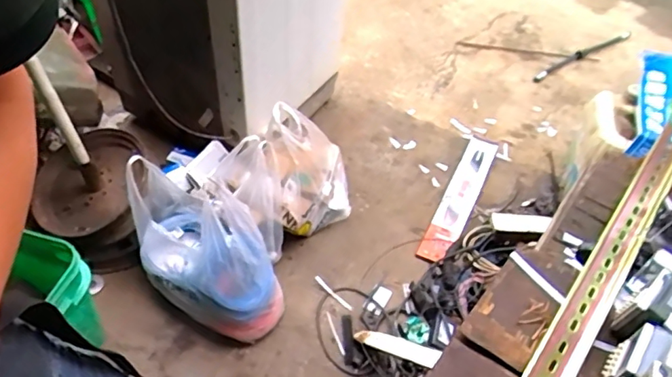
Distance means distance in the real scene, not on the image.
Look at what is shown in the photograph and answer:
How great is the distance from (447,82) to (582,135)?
971 millimetres

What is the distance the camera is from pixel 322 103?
1.898 meters

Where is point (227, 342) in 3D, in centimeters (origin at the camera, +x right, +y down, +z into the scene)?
(-26.9, 38.2, 131.5)

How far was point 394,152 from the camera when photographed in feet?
5.772

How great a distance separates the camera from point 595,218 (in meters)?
0.547

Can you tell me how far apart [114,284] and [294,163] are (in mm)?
593

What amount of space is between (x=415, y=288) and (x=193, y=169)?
0.730m

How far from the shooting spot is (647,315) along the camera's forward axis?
0.419m

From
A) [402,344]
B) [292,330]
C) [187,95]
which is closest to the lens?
[402,344]

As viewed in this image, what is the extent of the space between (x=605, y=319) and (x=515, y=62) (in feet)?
6.859

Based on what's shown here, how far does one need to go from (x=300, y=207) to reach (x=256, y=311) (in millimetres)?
292

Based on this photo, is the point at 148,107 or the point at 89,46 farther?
the point at 89,46

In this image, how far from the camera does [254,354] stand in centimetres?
130.0

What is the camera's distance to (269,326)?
1314 mm

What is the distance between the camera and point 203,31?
136.2 cm

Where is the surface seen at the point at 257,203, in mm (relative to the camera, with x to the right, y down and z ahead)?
(-208, 40, 1400)

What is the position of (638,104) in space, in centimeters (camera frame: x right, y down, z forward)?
(76.7, -21.4, 134.2)

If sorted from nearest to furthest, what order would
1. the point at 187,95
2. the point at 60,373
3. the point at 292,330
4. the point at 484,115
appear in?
the point at 60,373
the point at 292,330
the point at 187,95
the point at 484,115

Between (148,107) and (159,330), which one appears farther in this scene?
(148,107)

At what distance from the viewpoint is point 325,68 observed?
165.7 centimetres

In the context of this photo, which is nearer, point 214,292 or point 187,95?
point 214,292

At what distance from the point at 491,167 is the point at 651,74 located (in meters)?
0.539

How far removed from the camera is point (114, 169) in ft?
4.769
